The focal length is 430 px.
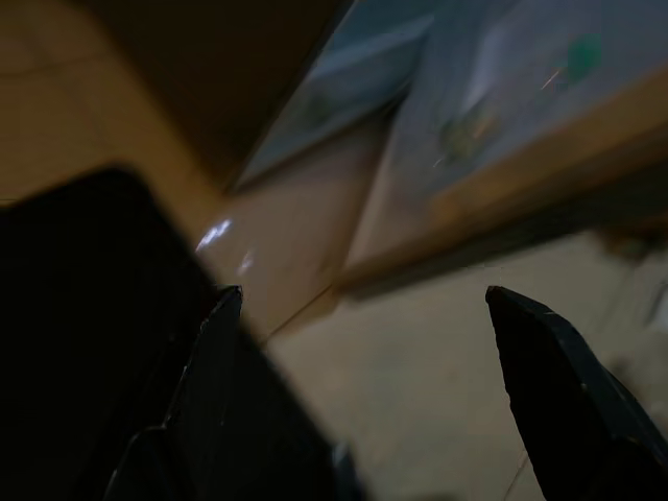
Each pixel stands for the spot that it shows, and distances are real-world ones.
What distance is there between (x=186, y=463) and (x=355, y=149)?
37.52 inches

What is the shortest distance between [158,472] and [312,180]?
0.869 meters

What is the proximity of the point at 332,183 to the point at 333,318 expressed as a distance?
0.987ft

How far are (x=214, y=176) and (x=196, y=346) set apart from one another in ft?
2.707

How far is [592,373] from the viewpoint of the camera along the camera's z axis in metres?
0.072

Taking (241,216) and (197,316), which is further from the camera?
(241,216)

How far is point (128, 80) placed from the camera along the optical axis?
86.5cm

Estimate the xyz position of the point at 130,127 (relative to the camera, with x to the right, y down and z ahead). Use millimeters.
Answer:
(-408, -241, 837)

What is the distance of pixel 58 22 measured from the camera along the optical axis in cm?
85.2

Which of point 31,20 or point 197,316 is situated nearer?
point 197,316

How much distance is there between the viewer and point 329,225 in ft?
2.939

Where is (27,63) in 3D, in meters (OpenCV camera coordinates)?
(-0.591, -0.356, 0.808)

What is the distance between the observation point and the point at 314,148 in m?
0.877

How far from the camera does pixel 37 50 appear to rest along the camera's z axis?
821 mm

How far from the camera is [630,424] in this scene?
64 mm

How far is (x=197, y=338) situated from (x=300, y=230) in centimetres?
79.5

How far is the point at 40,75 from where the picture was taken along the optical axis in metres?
0.811

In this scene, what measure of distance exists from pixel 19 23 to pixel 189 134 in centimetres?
38.2

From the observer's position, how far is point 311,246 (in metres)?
0.868

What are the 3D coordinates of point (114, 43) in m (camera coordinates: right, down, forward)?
(-0.460, -0.425, 0.870)
